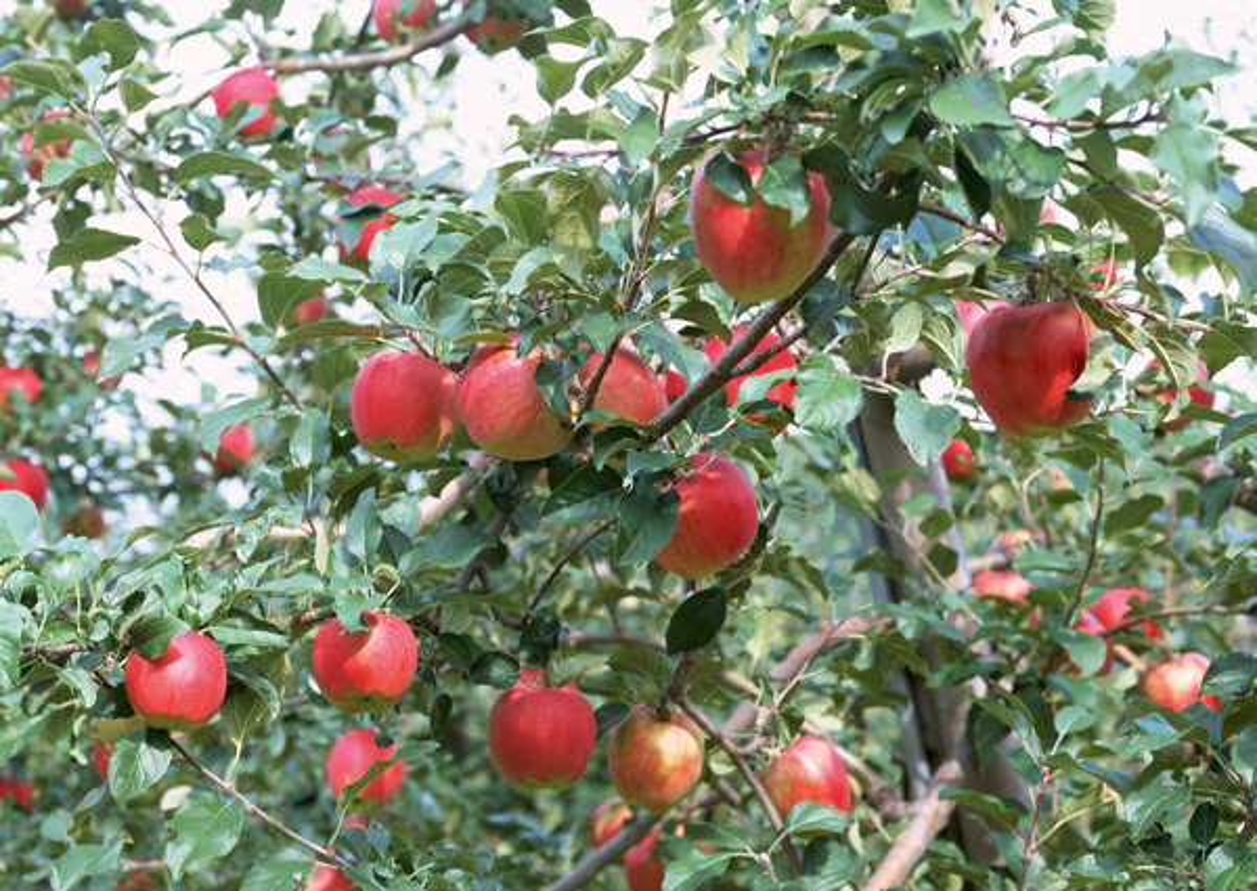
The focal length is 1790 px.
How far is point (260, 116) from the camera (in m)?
2.017
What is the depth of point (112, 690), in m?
1.349
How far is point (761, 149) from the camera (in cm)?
111.9
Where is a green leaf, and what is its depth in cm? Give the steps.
Location: (218, 166)
Endpoints: (174, 168), (269, 168)
Size in pixels = 269 - 174 = 95 px
Actual size: about 7.5 cm
Depth = focal length * actual size / size in pixels = 1790 * 7.5 / 95 = 141.3 cm
